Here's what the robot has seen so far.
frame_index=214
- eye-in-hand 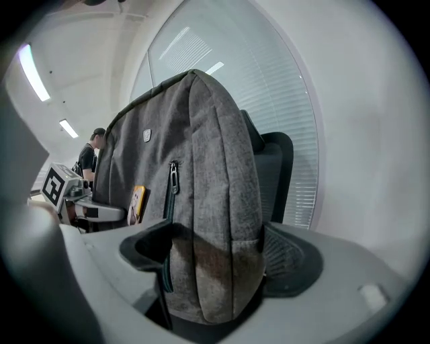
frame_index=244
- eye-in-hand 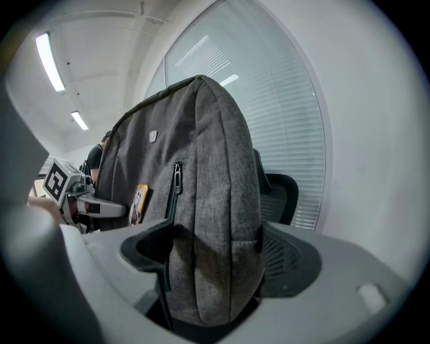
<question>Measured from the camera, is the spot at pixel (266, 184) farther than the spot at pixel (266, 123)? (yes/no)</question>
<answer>no</answer>
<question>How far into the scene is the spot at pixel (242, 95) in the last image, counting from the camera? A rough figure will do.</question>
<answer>43 centimetres.</answer>
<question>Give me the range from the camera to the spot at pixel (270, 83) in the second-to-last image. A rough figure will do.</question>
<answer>32 centimetres from the camera.</answer>
